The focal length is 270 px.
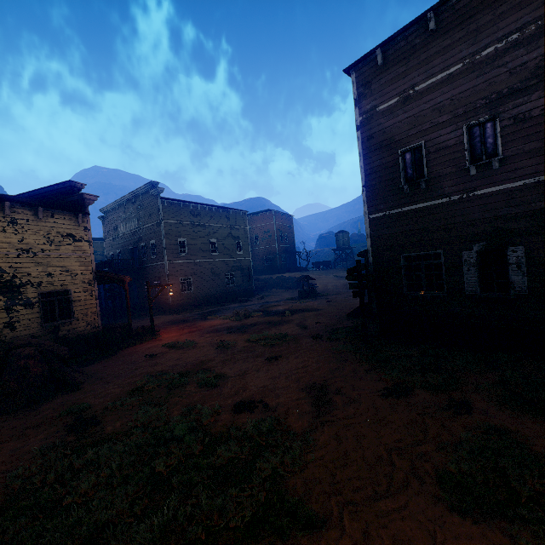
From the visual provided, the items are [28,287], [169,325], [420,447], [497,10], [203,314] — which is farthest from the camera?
[203,314]

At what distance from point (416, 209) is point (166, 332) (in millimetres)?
15345

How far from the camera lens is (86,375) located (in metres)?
10.4

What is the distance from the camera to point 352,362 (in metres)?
8.70

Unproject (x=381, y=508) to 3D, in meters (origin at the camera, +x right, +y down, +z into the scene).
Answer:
(1.43, 3.11, 3.58)

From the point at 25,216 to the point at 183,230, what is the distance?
16.6m

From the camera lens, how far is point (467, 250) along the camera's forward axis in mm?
8742

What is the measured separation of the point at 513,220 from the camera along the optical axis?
7.88 m

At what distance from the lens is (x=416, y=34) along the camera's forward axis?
367 inches

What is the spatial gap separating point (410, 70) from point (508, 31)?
105 inches

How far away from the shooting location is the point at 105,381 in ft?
31.7

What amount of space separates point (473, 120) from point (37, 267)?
57.0 feet

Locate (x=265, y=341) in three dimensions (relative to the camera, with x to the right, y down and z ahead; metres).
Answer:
(-0.34, 3.24, 12.90)

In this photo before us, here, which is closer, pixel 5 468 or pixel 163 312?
pixel 5 468

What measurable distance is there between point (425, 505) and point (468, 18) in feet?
40.6

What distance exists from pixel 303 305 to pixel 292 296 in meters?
8.13

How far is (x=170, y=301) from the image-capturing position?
86.4ft

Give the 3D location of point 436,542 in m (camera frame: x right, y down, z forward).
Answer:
(1.86, 3.06, 3.09)

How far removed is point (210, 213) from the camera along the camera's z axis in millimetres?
30922

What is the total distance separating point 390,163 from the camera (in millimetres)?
10344

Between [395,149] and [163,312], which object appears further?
[163,312]

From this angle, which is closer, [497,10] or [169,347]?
[497,10]

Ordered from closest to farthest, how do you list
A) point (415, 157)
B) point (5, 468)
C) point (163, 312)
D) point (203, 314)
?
point (5, 468) → point (415, 157) → point (203, 314) → point (163, 312)
